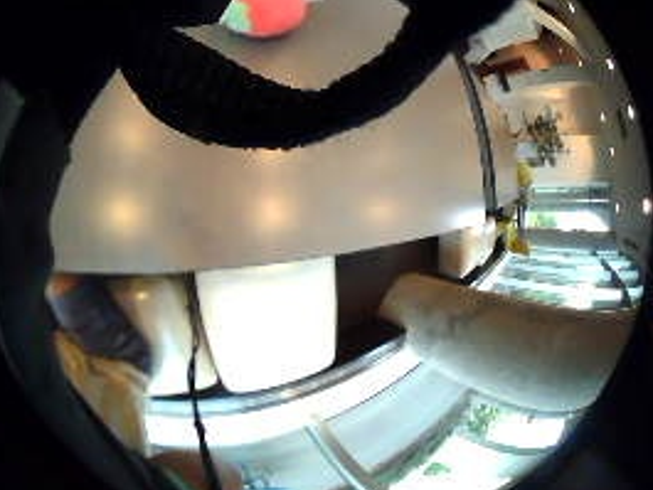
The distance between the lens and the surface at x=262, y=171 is 9 in.
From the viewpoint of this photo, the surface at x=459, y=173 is 23 in away.
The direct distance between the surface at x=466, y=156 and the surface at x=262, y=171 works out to 32 in.
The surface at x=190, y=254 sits 8 in from the camera.
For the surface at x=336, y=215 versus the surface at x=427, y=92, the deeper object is the surface at x=427, y=92.
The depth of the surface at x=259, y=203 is 10 in.
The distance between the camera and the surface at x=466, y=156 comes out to 24 in.
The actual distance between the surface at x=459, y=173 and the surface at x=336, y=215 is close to 23 in.
